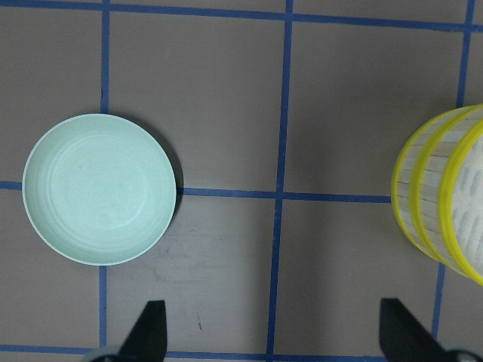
Tell me the distance between the camera and the pale green plate at 99,188.
1) 48 cm
2) 12 cm
3) 24 cm
Answer: 1
How broad is the pale green plate at 99,188?
1) 42 cm
2) 20 cm
3) 4 cm
4) 9 cm
Answer: 2
